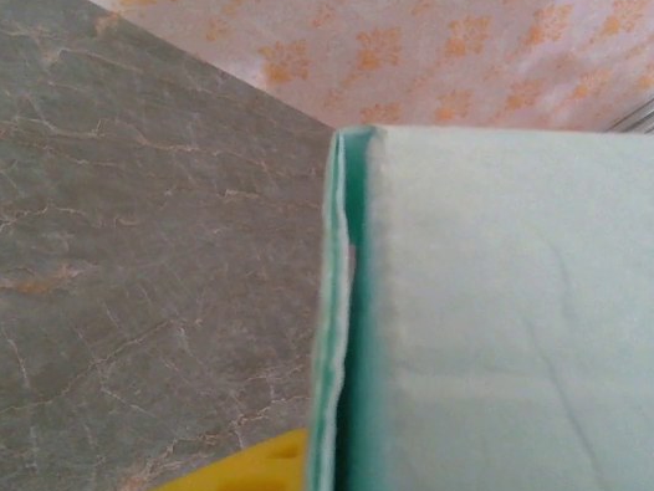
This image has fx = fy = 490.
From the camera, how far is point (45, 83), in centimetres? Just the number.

29.1

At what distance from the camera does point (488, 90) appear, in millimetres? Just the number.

571

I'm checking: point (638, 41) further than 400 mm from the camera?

Yes.

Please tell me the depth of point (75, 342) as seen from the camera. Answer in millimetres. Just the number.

220

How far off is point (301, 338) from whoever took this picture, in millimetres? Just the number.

325

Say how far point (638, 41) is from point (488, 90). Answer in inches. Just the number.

7.3

